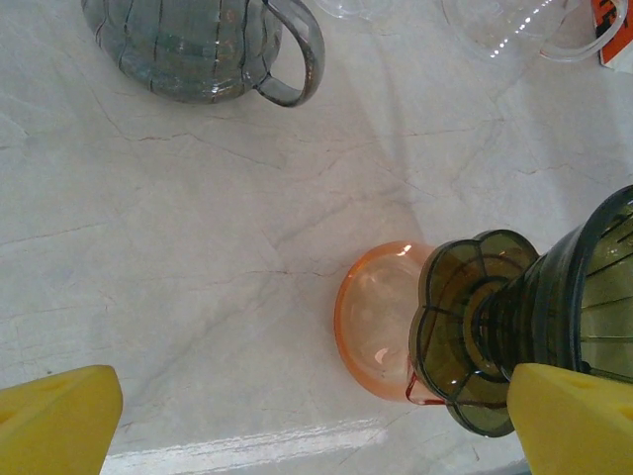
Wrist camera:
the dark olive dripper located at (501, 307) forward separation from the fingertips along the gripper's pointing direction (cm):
5.7
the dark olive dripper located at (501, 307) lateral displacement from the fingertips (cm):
right by 7.5
